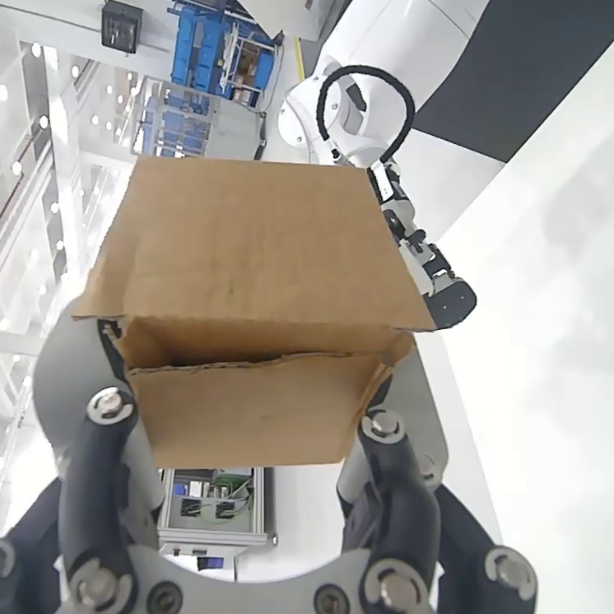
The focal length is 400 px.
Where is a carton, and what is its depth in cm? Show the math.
Location: (248, 276)
Edges: (71, 313), (431, 313)
Apparent size = 431 - 71 = 360 px
True size ~ 8.4 cm
Distance from the camera = focal length * true size / apparent size = 400 * 8.4 / 360 = 9.3 cm
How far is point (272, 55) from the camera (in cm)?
638.7
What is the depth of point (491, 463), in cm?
58.9
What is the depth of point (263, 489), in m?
3.18
